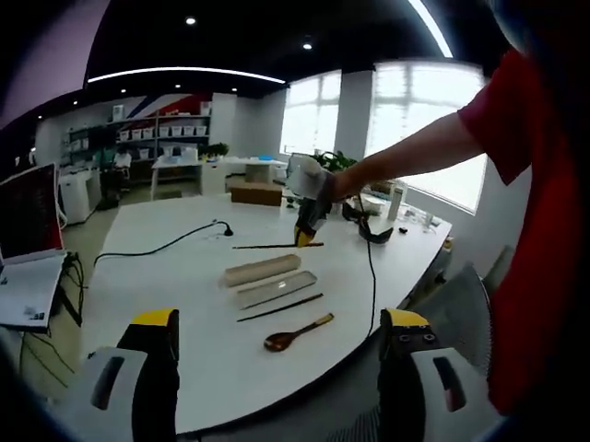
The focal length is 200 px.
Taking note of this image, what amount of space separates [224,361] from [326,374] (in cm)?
19.3

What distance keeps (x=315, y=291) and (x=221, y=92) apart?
670.8 cm

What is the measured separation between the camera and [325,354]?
0.32m

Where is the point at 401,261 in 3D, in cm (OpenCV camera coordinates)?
(46.2, 16.0, 69.0)

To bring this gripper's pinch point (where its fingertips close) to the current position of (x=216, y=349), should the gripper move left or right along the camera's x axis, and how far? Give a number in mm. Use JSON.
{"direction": "left", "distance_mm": 137}

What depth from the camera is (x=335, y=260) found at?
2.188ft

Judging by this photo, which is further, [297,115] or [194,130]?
[194,130]

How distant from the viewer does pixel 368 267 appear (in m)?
0.64

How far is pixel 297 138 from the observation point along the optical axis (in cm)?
430.8

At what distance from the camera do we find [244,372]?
26.7 centimetres

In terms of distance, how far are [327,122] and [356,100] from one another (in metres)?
0.86

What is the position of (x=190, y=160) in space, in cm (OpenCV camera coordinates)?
(-173.7, -110.1, 303.1)

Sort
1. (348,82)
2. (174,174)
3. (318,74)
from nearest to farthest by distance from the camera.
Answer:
1. (348,82)
2. (318,74)
3. (174,174)

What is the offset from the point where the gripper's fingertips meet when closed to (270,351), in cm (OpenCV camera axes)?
(-3.2, 20.1, 19.7)

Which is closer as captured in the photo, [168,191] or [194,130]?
[168,191]

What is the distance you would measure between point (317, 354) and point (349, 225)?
0.78 m

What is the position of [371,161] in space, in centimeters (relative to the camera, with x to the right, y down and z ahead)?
(16.5, -12.1, 34.8)

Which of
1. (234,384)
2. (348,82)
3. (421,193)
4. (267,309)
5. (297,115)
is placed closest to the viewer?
(234,384)

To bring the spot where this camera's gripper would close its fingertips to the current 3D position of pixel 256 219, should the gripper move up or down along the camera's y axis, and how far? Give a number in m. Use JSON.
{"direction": "up", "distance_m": 0.065}

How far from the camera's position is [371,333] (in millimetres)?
371

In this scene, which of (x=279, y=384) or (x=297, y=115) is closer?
(x=279, y=384)

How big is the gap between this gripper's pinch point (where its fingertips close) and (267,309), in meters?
0.34

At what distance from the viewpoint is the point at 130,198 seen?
3.29m

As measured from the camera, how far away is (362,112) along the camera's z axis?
2687mm

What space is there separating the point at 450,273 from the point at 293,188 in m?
2.66

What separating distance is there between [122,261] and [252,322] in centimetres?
48.9

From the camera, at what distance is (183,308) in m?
0.38
